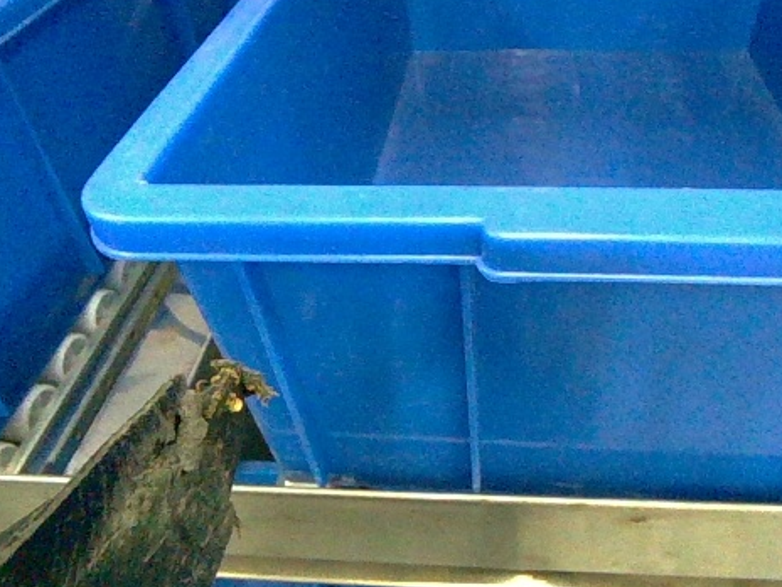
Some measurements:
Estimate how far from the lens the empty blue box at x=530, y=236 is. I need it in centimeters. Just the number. 16.5
